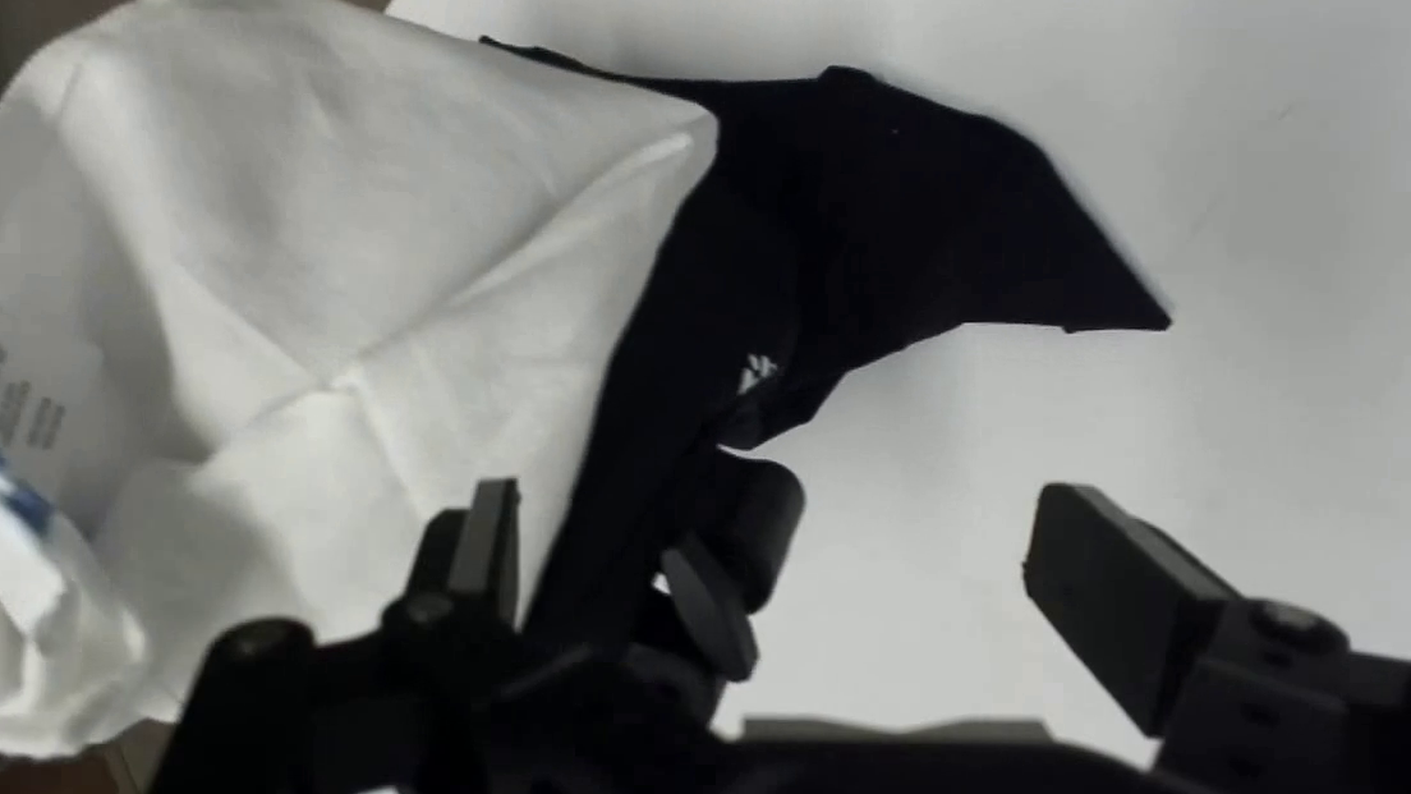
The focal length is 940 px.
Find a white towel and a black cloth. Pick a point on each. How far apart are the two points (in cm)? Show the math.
White towel: pixel (317, 216), depth ≈ 24.2 cm
Black cloth: pixel (885, 225), depth ≈ 39.2 cm
Difference in the image plane ≈ 19.5 cm
Depth difference = 39.2 − 24.2 = 15.0 cm
Total distance = √(difference in the image plane² + depth difference²) = √(19.5² + 15.0²) = 24.6 cm
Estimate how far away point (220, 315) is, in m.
0.234
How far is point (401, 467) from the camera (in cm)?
21.8
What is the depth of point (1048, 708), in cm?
48.1
